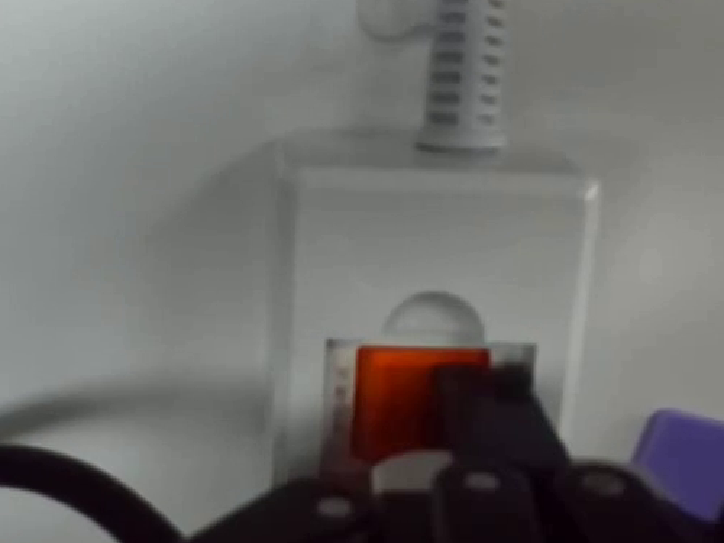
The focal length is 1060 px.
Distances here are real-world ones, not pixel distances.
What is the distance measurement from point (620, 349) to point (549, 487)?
0.09m

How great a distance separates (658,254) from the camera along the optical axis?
209mm

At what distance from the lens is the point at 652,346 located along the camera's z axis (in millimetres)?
214

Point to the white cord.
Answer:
[468, 55]

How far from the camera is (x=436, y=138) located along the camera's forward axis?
0.603 feet

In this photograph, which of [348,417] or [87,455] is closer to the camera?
[348,417]

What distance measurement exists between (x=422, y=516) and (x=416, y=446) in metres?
0.05

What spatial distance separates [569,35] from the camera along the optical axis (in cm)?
19.6

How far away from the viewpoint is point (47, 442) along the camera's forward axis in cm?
20.6

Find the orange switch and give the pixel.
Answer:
(394,403)

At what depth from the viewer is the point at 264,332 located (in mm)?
205

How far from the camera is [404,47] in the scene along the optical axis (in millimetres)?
193

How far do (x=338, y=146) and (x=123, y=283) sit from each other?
0.05 metres

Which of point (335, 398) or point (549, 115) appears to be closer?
point (335, 398)

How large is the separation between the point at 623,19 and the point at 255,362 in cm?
9.3

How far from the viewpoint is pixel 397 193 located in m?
0.16

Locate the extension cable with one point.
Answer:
(439,235)

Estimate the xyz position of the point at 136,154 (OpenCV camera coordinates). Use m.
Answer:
(-0.041, -0.021, 0.194)

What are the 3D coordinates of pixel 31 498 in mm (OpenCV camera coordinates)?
(-67, 46, 209)
